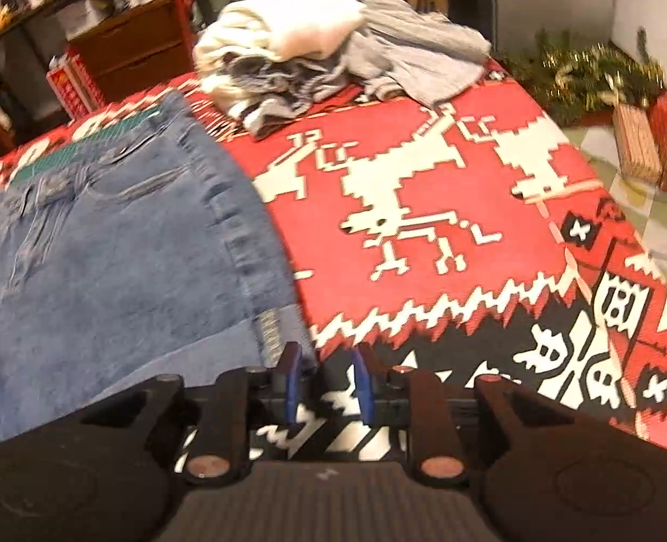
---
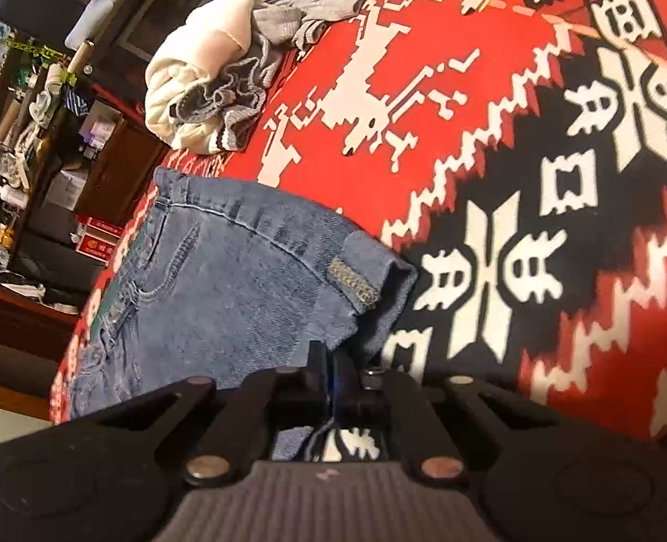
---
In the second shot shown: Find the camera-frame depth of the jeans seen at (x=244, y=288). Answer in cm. I'd estimate 23.1cm.
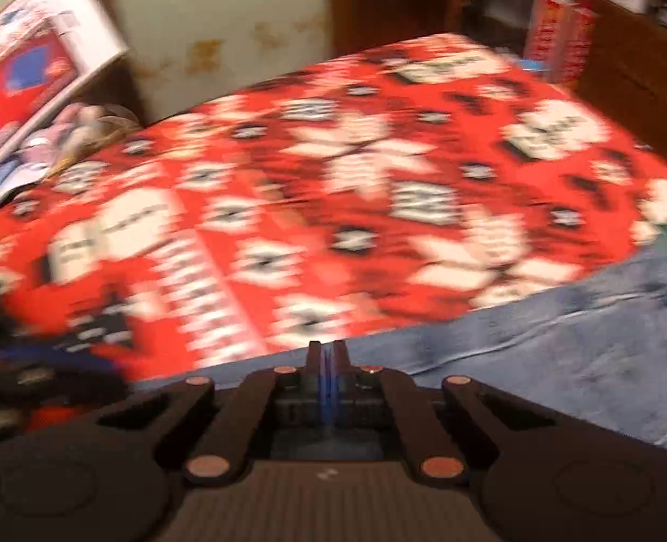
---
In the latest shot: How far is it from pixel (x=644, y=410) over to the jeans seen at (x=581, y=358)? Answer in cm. I'd say 4.6cm.
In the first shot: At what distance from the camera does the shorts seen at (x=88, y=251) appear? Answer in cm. Approximately 26.8cm.
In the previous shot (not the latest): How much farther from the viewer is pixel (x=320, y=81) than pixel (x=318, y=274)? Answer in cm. My estimate is 8.4cm.
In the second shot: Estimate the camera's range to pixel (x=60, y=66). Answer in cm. The depth is 111.2cm.
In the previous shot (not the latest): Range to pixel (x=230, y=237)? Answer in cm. Pixel (x=230, y=237) sits about 26.4cm away.
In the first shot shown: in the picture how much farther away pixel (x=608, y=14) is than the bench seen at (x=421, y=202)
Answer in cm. Around 73.8cm deeper.
